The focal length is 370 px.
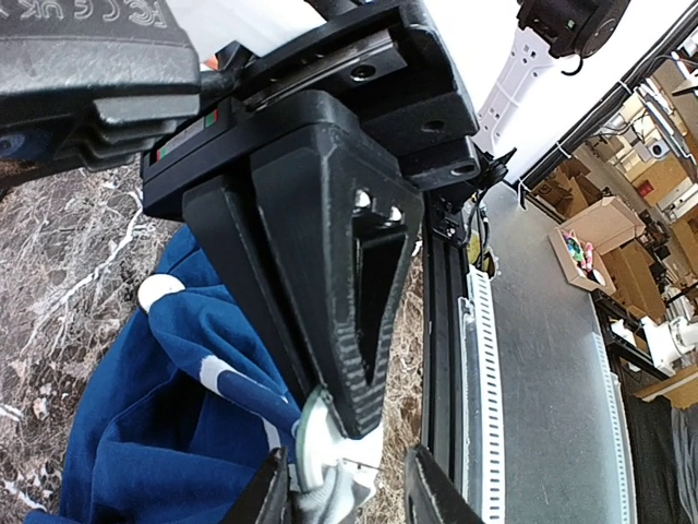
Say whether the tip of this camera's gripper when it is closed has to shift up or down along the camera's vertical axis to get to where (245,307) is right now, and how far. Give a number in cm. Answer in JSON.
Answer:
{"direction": "up", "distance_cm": 4.3}

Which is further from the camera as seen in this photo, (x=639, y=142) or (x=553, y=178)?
(x=553, y=178)

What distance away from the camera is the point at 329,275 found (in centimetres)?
8.2

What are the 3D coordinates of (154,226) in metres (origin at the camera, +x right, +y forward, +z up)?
(-0.178, 0.329, 0.035)

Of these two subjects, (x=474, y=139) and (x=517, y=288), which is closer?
(x=474, y=139)

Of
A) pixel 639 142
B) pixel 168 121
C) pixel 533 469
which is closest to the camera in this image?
pixel 168 121

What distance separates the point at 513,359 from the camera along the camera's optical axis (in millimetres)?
465

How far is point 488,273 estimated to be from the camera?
1.789 ft

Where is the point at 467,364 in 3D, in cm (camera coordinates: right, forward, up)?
(15.3, 42.1, -12.1)

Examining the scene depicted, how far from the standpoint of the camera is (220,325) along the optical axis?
0.253 m

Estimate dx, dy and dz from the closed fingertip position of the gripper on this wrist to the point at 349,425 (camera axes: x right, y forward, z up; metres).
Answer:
(0.000, 0.001, 0.011)

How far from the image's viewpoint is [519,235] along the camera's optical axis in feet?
2.224

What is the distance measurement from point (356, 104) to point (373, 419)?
0.284 ft

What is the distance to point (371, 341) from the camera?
0.108 metres

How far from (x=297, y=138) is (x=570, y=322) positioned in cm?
70.3

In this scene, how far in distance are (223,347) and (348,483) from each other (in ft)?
0.578

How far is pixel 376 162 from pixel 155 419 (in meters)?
0.233

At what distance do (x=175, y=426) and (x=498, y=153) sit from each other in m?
0.474

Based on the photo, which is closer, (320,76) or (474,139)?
(320,76)

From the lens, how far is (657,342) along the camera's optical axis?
746 millimetres

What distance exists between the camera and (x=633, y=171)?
3.899 metres

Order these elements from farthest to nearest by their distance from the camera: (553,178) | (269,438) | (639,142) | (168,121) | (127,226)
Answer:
(553,178) > (639,142) > (127,226) > (269,438) > (168,121)

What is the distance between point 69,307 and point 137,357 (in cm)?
7.9

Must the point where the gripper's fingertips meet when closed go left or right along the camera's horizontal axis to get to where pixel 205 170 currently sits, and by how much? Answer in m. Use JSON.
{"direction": "left", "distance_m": 0.036}

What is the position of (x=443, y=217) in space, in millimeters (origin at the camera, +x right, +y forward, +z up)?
(157, 553, 69)

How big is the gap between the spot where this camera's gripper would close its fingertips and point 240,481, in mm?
67

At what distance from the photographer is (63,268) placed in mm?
262
